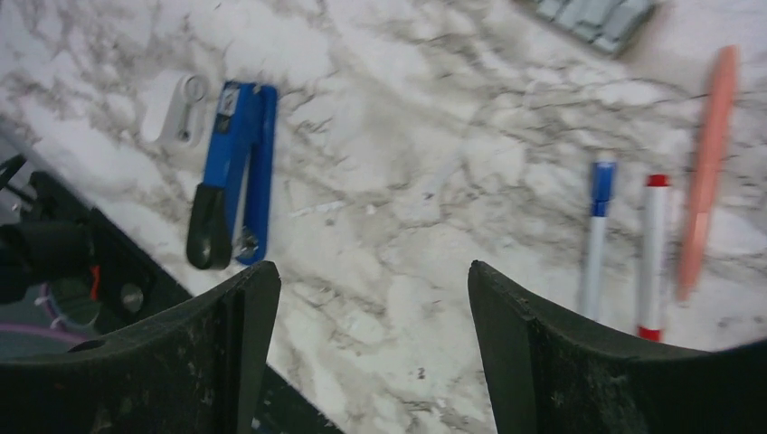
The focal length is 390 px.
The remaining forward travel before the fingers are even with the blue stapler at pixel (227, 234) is 100 millimetres.
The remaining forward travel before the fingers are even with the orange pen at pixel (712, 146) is 86 millimetres.
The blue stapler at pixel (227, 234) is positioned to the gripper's left.
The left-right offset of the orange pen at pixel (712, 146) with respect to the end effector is 186 millimetres to the right.
